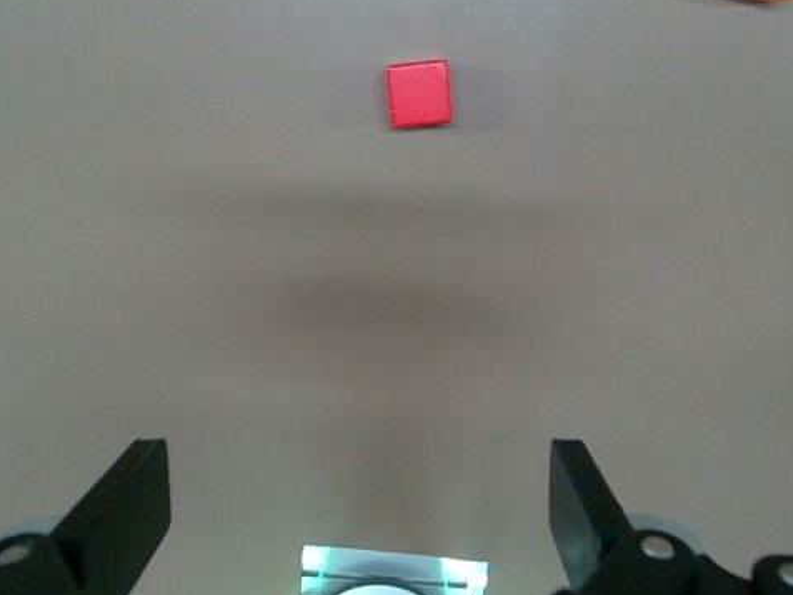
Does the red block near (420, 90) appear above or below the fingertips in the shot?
above

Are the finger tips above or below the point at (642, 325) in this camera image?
below

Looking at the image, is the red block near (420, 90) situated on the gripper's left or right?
right

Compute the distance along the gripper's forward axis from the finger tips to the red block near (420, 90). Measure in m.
about 0.370 m

